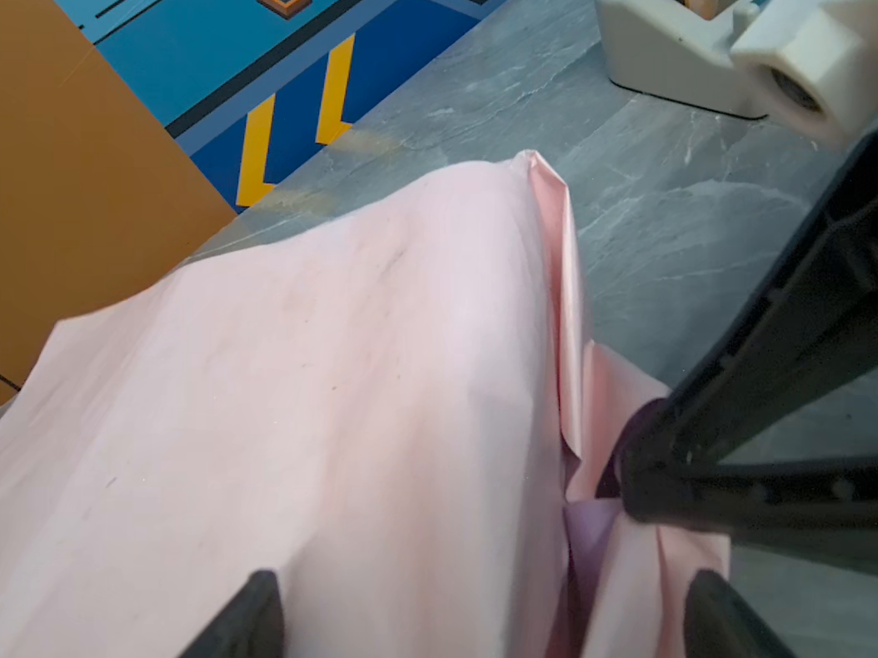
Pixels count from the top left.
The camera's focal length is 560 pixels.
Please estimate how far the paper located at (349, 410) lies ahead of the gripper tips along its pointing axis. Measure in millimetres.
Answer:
38 millimetres.
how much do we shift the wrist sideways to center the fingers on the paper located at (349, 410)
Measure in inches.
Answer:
Left by 1.2 inches.
